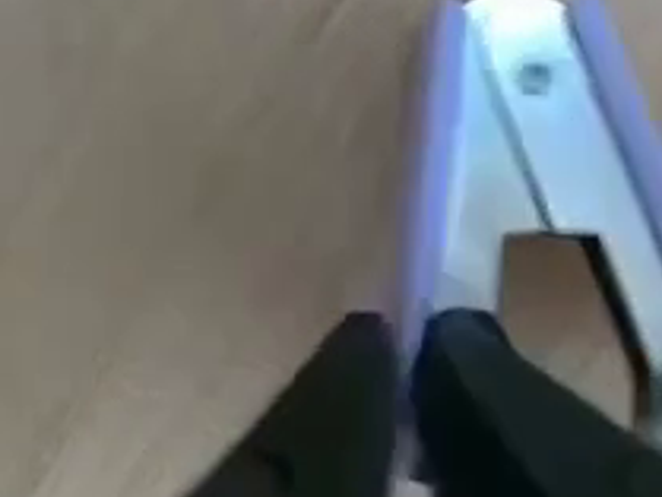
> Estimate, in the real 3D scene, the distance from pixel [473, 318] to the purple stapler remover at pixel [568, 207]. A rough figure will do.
19 millimetres
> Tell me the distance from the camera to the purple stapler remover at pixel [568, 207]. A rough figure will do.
115 millimetres
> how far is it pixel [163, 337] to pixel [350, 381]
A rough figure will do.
40 millimetres
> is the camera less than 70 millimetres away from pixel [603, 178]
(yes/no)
no
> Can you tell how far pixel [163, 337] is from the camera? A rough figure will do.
122 millimetres
